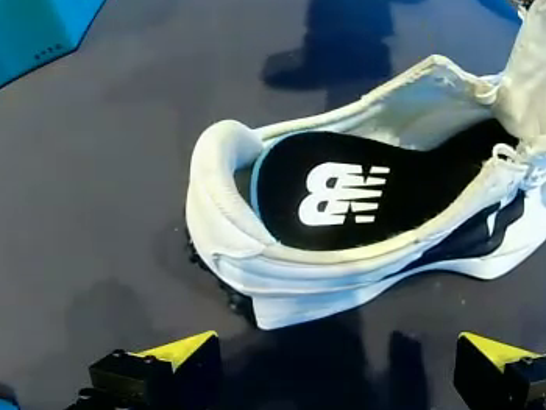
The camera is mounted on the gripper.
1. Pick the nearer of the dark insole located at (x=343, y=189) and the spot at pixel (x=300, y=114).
The dark insole located at (x=343, y=189).
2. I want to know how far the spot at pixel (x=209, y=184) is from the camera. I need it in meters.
0.107 m.
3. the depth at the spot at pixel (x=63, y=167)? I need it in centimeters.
26.7 cm.
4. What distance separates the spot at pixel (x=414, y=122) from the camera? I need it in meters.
0.161 m.
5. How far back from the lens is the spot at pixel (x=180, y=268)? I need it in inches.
8.5 in.
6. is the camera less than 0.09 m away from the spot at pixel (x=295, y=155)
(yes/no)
No.
